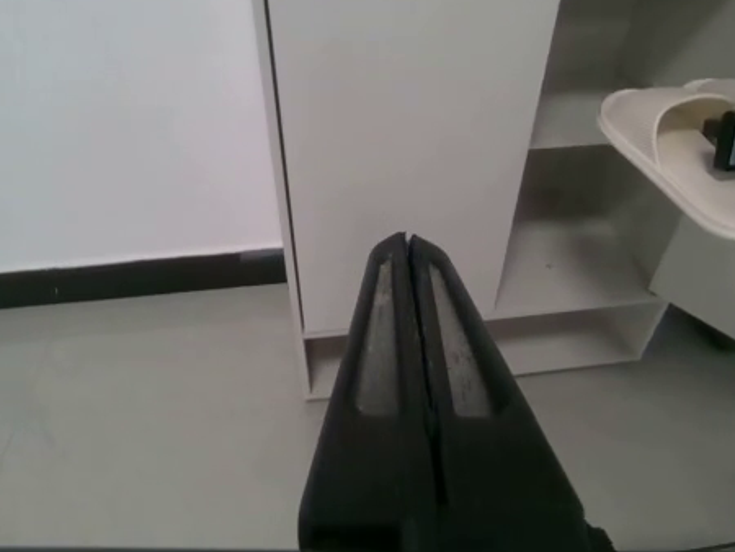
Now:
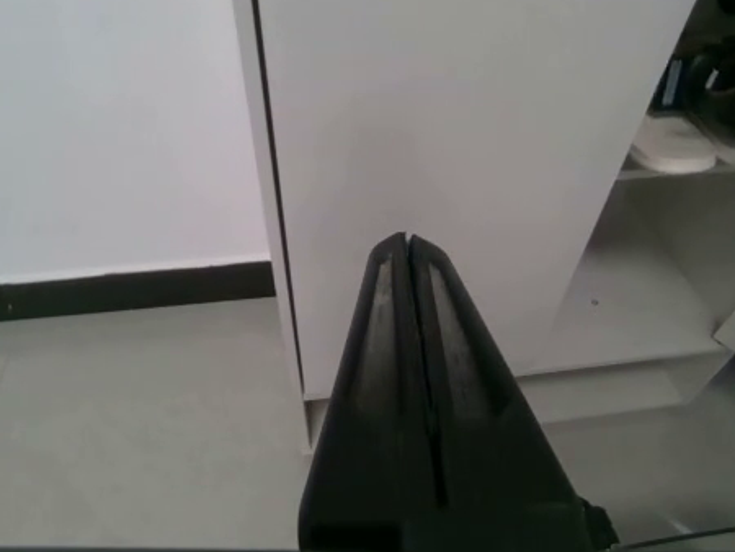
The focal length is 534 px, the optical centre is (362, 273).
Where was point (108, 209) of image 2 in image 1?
[145, 202]
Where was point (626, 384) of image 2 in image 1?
[583, 343]
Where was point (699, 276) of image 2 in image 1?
[633, 243]
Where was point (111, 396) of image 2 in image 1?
[143, 360]
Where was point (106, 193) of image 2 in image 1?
[144, 188]
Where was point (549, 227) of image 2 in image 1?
[487, 174]
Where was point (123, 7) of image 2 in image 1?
[167, 36]
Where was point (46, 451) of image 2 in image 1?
[88, 404]
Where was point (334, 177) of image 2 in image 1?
[326, 129]
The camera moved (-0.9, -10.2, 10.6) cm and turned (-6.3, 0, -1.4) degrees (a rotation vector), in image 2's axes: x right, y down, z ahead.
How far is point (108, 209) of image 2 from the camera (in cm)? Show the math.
In image 1: (145, 202)
Lens distortion: small
Corrected for the turn = (145, 202) rotated by (6.3, 0, 1.4) degrees = (143, 136)
Shift in y = 136 - 209 = -73 px
Pixels from centre = 136 - 273 = -137 px
Depth = (focal length * move down - pixels from centre * move ahead) / shift = (534 * (-10.2) - (-137) * 10.6) / (-73) = (-5446.8 - (-1452.2)) / (-73) = -3994.6 / (-73) = 54.7 cm
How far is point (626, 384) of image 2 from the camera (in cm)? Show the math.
In image 1: (583, 343)
Lens distortion: small
Corrected for the turn = (583, 343) rotated by (6.3, 0, 1.4) degrees = (580, 289)
Shift in y = 289 - 384 = -95 px
Pixels from centre = 289 - 273 = 16 px
Depth = (focal length * move down - pixels from centre * move ahead) / shift = (534 * (-10.2) - 16 * 10.6) / (-95) = (-5446.8 - 169.6) / (-95) = -5616.4 / (-95) = 59.1 cm
